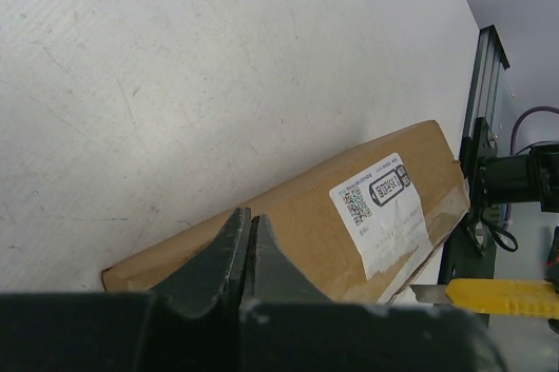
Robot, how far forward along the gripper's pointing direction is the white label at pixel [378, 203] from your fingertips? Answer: about 4.3 centimeters
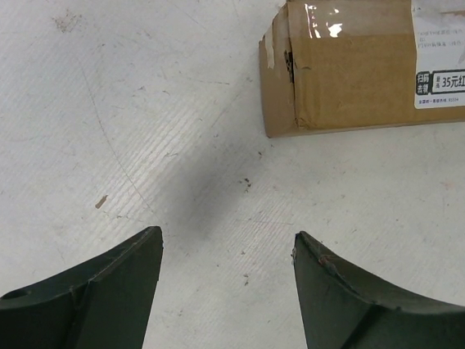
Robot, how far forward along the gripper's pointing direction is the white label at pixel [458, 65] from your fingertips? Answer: about 10.2 centimeters
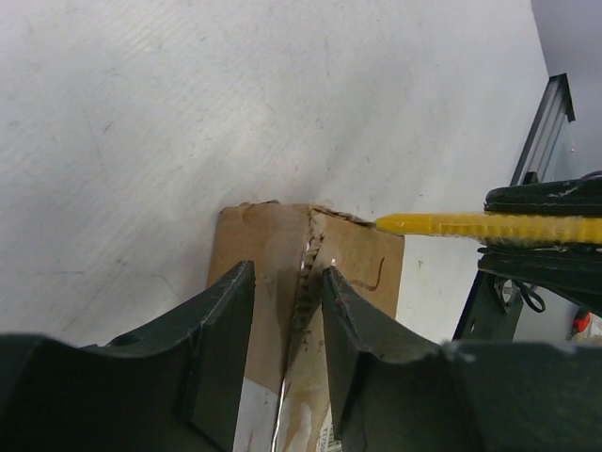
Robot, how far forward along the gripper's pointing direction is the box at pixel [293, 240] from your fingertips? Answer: about 0.8 centimeters
